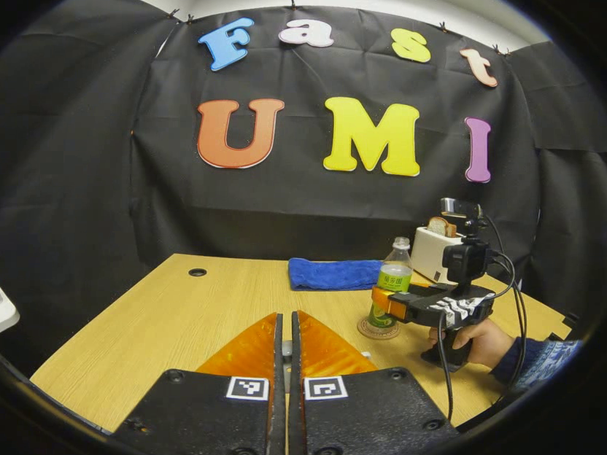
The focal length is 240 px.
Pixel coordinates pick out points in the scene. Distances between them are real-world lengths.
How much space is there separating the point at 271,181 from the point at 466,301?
2.148 feet

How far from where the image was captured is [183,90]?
2.228 ft

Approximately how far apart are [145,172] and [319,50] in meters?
0.873

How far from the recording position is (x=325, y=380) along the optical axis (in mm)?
69

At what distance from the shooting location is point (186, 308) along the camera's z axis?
0.425m

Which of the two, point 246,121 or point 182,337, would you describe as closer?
point 182,337

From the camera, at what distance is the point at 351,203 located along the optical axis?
74.1cm

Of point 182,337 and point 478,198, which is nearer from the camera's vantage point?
point 182,337

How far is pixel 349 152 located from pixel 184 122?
612mm

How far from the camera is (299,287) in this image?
1.910 feet

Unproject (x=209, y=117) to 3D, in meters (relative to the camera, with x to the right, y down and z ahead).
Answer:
(-0.335, -0.455, 0.712)

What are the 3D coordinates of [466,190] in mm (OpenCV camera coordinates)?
(627, -152, 722)

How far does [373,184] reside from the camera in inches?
28.98

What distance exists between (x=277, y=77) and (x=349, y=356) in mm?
941

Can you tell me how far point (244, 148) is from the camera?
2.380 ft

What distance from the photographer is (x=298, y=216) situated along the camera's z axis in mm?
744

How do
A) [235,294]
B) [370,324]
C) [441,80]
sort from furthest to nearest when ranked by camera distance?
1. [441,80]
2. [235,294]
3. [370,324]

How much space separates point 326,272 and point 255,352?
574 mm

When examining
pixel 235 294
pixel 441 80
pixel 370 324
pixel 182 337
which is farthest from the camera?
pixel 441 80

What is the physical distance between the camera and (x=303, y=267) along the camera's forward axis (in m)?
0.668

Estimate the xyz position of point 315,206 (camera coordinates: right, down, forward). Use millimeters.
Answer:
(39, -75, 741)

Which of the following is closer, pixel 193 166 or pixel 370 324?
pixel 370 324

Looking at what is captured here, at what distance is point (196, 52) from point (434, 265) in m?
1.300
